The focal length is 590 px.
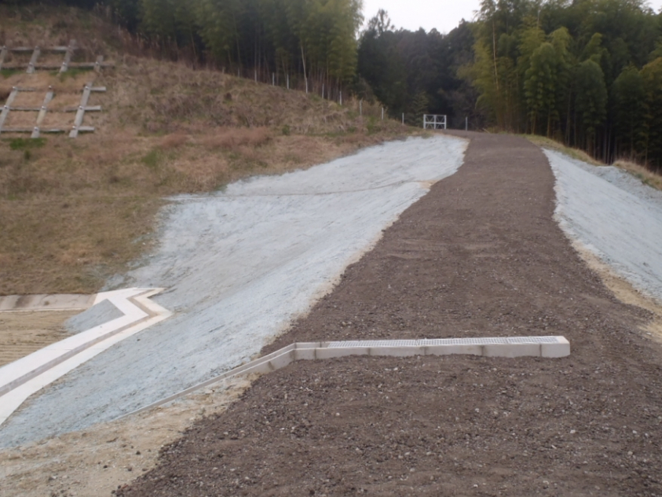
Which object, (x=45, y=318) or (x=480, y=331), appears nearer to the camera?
(x=480, y=331)

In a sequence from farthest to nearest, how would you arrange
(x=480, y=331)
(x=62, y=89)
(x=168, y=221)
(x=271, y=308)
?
(x=62, y=89)
(x=168, y=221)
(x=271, y=308)
(x=480, y=331)

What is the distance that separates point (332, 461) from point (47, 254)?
42.9 ft

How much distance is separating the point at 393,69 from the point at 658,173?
22039mm

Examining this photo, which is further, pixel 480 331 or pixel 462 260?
pixel 462 260

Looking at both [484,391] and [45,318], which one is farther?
[45,318]

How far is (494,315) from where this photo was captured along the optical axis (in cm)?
595

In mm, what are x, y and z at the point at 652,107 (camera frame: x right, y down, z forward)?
(11630, -5103, 21224)

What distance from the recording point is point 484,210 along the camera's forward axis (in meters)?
10.1

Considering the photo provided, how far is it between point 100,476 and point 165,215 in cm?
1302

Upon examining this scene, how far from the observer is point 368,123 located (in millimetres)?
22662

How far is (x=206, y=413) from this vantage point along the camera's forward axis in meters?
4.60

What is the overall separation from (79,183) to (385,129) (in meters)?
10.8

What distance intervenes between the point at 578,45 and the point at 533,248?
61.9 ft

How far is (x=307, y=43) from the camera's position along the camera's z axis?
2726 cm

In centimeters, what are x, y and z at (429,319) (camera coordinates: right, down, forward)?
(100, 72, 595)

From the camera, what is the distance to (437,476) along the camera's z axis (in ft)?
11.1

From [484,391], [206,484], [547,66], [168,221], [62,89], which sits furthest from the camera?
[62,89]

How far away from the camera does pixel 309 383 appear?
470 cm

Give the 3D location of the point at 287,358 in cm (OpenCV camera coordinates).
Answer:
(-38, 98, 521)

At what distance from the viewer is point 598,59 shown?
71.7 feet

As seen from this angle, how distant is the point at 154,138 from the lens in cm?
2231

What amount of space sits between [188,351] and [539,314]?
12.9 ft
